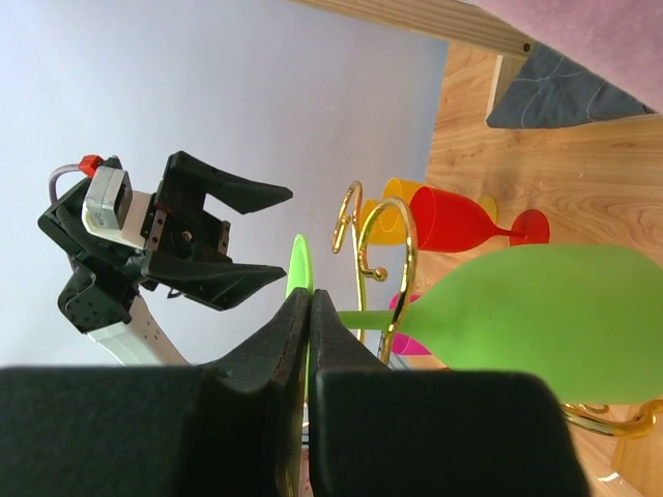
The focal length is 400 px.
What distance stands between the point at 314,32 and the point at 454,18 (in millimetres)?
406

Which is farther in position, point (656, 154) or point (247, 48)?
point (247, 48)

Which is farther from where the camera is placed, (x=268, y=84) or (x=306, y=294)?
(x=268, y=84)

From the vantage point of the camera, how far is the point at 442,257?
77.6 centimetres

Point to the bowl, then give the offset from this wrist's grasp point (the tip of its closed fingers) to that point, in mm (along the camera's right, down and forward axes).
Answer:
(539, 322), offset (91, 11, 11)

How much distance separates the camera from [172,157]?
40.8 cm

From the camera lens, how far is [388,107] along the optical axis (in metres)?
0.912

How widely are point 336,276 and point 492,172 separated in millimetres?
444

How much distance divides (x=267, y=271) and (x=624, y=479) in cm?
39.7

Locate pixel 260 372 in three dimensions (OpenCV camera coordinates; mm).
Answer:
(-13, 23, 75)

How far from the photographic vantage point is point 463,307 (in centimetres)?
16.8

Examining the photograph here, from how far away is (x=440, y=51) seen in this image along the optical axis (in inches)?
35.93

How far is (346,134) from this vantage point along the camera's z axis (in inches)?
35.57

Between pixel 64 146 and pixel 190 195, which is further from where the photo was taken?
pixel 64 146

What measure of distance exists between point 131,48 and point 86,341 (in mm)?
616

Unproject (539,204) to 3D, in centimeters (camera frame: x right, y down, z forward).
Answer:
(28.5, -5.6, 54.2)

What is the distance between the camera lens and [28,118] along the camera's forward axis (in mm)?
762

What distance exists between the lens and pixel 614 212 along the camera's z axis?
1.415 ft

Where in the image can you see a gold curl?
(399, 222)
